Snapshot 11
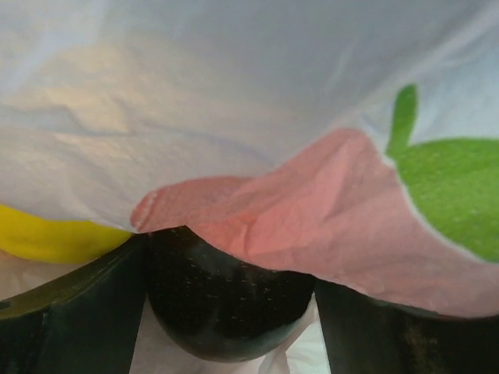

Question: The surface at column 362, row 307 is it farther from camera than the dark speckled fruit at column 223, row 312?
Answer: nope

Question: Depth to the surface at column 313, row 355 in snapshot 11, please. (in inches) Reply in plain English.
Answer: 7.5 in from the camera.

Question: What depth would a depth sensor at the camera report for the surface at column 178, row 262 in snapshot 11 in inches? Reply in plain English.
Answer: I'd say 4.3 in.

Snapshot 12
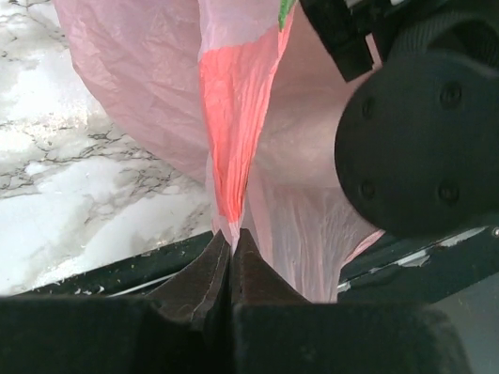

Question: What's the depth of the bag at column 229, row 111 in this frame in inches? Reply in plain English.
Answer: The depth is 5.4 in.

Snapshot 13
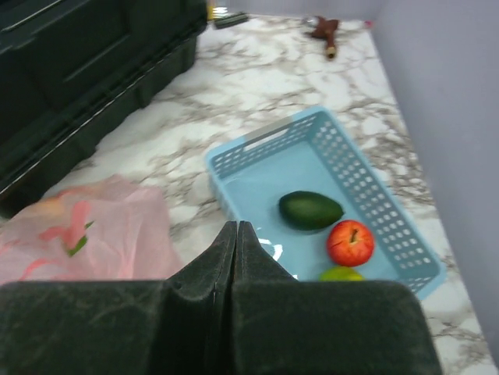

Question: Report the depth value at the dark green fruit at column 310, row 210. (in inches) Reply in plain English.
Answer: Roughly 16.7 in.

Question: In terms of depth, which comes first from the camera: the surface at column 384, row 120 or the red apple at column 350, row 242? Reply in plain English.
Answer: The red apple at column 350, row 242, by the look of it.

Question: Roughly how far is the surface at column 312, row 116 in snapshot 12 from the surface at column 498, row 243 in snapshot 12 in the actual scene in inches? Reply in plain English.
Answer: Just about 10.7 in.

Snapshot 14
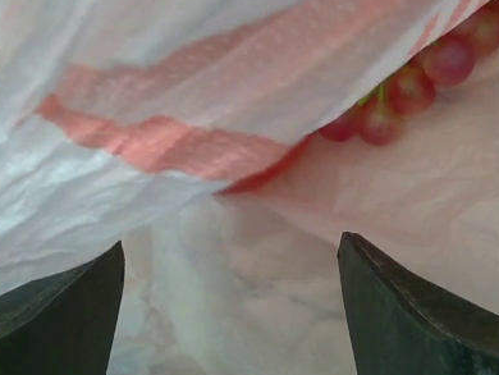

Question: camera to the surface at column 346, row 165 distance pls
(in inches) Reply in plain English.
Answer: 8.8 in.

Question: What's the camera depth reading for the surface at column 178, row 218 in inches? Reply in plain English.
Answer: That's 10.8 in.

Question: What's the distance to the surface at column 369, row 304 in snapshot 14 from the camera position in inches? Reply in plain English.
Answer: Maybe 4.5 in.

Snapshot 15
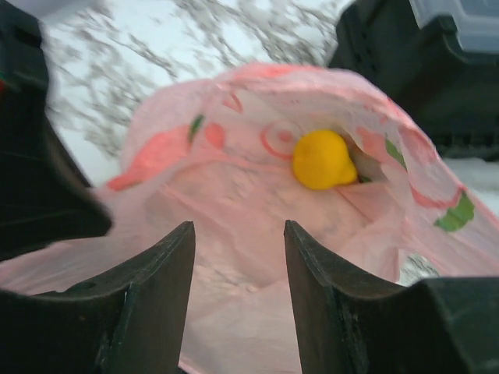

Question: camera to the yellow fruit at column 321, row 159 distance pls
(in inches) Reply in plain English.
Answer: About 14.7 in.

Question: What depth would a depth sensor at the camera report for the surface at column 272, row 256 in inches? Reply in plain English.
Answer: Its depth is about 14.8 in.

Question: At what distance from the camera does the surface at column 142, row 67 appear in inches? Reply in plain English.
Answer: It's 17.5 in away.

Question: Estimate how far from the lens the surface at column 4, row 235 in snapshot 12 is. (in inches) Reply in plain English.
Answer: It's about 11.0 in away.

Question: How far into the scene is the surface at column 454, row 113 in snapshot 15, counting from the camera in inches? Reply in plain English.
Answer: 12.3 in from the camera.

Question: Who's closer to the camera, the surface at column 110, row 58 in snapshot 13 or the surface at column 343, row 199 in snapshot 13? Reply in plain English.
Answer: The surface at column 110, row 58 in snapshot 13, by the look of it.

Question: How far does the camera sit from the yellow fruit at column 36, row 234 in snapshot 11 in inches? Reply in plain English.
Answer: It's about 4.1 in away.

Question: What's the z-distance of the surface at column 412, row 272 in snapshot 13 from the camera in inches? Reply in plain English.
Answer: Roughly 17.3 in.

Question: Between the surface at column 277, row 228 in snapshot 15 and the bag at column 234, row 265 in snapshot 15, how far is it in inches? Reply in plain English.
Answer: Close to 2.8 in.

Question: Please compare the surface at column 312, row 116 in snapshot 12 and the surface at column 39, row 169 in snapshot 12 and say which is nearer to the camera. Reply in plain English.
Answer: The closer one is the surface at column 39, row 169 in snapshot 12.

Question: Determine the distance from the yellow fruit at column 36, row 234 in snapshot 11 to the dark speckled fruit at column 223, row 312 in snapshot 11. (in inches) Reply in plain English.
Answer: Close to 2.5 in.

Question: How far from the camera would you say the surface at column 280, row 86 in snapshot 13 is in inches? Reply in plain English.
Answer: It's about 22.4 in away.

